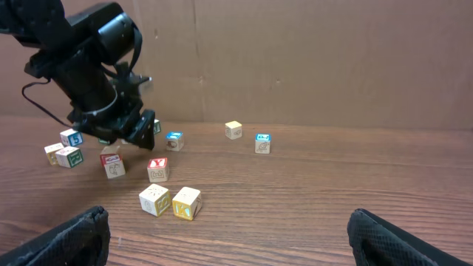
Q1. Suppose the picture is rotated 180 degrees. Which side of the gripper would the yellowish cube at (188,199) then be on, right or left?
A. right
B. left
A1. A. right

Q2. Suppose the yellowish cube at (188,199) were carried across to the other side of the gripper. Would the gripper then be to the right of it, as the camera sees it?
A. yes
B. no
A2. B. no

